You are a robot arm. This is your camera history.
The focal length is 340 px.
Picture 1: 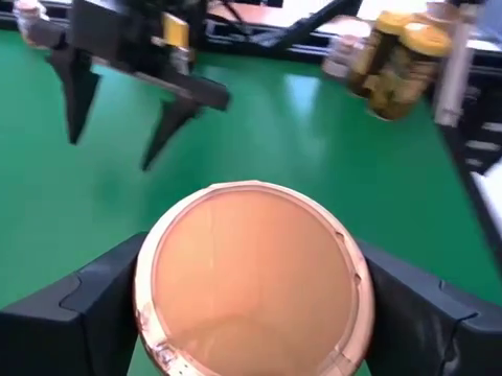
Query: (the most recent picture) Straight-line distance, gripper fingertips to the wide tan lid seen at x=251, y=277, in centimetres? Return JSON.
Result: {"value_cm": 2.2}
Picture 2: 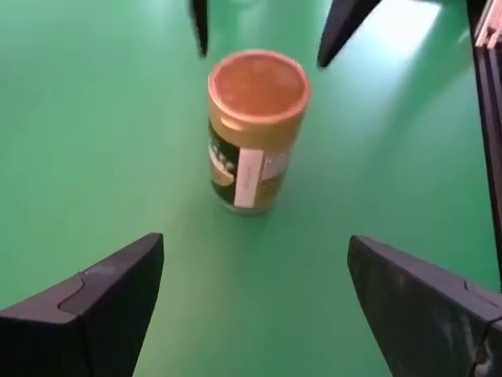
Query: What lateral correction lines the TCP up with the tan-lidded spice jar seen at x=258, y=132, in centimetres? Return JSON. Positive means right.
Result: {"right_cm": 1.3}
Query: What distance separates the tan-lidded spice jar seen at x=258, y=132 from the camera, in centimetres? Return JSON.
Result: {"value_cm": 18.9}
